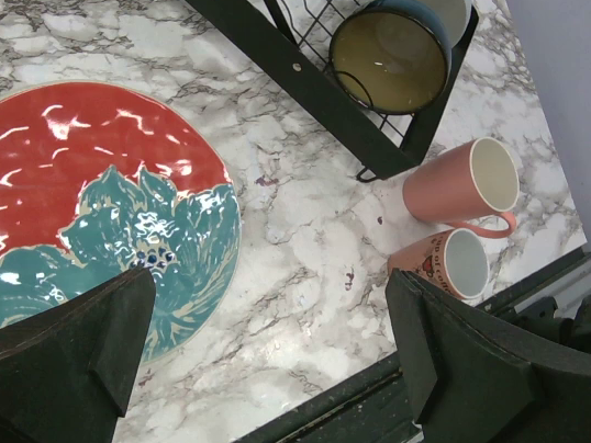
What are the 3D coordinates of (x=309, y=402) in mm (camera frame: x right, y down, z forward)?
(13, 170, 400)

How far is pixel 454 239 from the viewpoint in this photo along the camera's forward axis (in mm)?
425

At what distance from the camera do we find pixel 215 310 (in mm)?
339

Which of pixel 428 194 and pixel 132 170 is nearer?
pixel 132 170

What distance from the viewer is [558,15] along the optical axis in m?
0.723

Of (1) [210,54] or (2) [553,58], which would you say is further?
(2) [553,58]

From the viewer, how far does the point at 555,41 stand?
735 mm

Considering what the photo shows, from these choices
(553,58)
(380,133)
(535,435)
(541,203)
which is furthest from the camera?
(553,58)

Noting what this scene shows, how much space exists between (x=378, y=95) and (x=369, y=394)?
0.322 m

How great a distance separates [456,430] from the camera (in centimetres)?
9.3

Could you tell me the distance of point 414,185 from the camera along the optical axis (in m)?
0.500

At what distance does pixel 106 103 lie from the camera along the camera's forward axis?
0.329 m

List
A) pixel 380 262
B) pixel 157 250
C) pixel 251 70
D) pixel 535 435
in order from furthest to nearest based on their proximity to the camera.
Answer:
pixel 380 262, pixel 251 70, pixel 157 250, pixel 535 435

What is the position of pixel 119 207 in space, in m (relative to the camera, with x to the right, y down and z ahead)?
(-0.137, -0.011, 0.331)

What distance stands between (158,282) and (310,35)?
1.061ft

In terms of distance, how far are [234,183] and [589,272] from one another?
646 millimetres

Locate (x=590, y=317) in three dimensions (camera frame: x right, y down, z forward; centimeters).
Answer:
(32.7, 10.6, 47.5)

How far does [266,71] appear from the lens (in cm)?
41.3

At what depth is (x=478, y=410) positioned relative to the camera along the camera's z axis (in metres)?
0.082

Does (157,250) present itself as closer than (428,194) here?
Yes

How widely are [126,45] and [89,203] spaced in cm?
15.0

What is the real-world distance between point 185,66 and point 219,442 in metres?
0.331

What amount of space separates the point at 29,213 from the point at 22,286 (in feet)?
0.168
